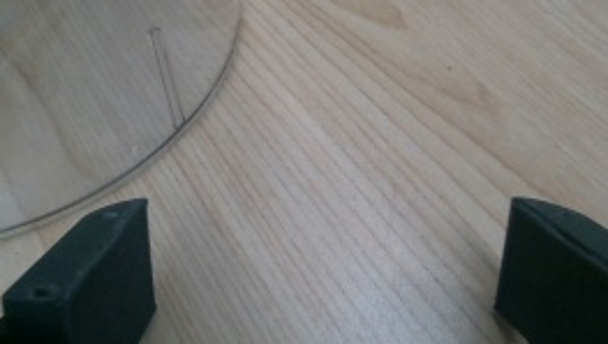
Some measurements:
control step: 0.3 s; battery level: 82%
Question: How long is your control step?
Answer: 0.3 s

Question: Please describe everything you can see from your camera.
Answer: I see a light wood-grain surface filling most of the view. A clear, transparent piece with a curved edge and a thin straight line in it sits in the upper left corner. Two dark gripper fingers show at the lower left and lower right, with nothing between them but the bare surface.

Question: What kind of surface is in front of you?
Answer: A light wood-grain surface

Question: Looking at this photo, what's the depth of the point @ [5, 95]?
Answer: approximately 13.2 cm

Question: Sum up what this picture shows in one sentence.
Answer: Two dark gripper fingers are open above a pale wood-grain surface, with a clear, curved-edged piece at the upper left.

